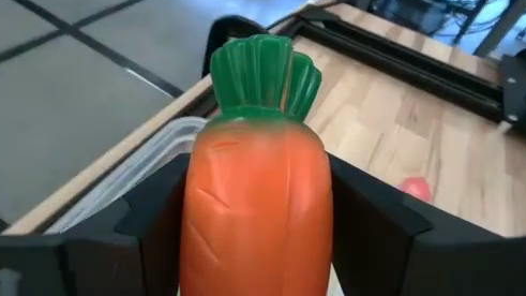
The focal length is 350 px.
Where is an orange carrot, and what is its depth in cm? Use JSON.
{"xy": [254, 191], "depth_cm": 7.8}
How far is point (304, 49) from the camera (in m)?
0.54
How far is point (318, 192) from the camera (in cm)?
8.1
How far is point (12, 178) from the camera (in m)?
1.22
